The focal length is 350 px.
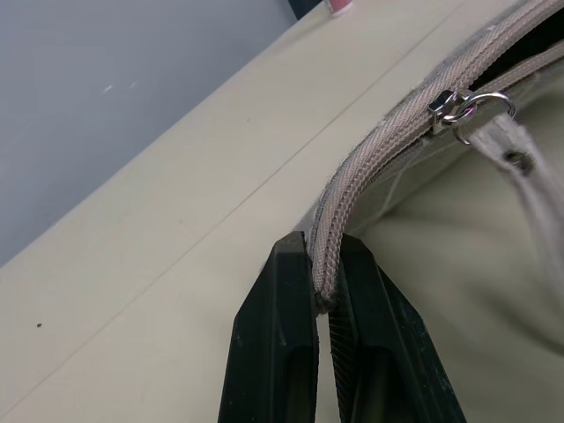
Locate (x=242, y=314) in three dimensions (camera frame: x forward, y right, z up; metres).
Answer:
(0.067, -0.008, -0.020)

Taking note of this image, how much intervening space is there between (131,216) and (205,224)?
0.16 m

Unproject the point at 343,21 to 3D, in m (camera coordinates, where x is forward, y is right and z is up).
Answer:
(0.536, 0.094, 0.298)

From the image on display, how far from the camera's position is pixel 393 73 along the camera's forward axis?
0.33 metres

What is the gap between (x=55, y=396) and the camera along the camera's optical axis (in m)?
0.26

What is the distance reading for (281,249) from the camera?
3.08 inches

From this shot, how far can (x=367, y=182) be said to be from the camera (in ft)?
0.25

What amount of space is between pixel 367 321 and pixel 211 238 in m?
0.24

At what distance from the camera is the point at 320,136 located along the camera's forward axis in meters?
0.32

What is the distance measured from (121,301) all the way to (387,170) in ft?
0.94

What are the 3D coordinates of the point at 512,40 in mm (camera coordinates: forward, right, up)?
(78, 52, 39)

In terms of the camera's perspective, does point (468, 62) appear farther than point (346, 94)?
No

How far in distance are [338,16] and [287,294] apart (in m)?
0.61

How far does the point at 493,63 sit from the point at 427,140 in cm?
2.6

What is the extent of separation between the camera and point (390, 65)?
0.35m

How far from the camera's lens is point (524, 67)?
3.30 inches

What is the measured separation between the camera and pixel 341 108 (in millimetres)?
334

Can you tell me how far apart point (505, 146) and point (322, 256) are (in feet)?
0.21

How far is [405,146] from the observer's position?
7.8 centimetres

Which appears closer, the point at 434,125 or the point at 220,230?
the point at 434,125

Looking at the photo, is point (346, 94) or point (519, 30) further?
point (346, 94)
